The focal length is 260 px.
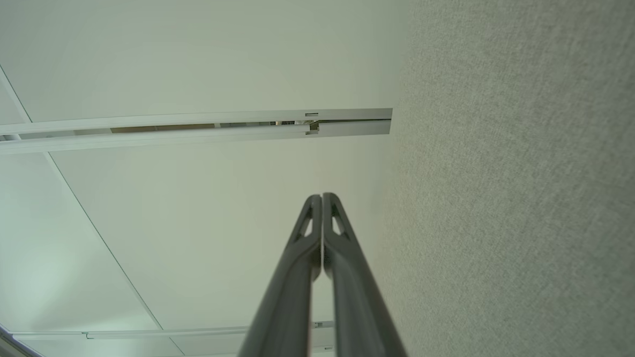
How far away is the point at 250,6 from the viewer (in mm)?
578

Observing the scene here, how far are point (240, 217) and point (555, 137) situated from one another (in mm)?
856

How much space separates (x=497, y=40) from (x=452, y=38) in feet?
0.204

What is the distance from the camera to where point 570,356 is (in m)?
0.134

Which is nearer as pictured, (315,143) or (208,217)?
(315,143)

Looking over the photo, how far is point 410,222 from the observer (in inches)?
12.93

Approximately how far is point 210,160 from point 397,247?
600 mm

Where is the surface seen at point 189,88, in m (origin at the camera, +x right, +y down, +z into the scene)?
(-0.323, -0.228, 0.665)

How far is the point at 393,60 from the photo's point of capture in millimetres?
651

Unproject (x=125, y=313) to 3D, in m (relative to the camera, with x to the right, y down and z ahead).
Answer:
(-0.854, 0.605, 1.139)

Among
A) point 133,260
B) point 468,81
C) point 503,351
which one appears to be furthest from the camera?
point 133,260

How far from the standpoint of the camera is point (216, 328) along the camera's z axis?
1230mm

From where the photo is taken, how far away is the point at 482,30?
0.193m

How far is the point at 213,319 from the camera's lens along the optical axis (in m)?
1.193

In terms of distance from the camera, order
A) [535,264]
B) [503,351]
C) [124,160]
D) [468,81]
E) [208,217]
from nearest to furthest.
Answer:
[535,264] → [503,351] → [468,81] → [124,160] → [208,217]

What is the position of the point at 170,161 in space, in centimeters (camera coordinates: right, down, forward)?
(-43.1, -5.0, 76.7)

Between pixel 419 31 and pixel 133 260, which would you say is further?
pixel 133 260

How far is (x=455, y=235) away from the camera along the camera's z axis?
231 mm

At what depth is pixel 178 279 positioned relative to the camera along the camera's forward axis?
3.407 ft

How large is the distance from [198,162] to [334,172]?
15.95 inches

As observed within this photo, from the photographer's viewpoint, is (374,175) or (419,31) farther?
(374,175)

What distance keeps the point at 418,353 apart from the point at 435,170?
22.3 centimetres
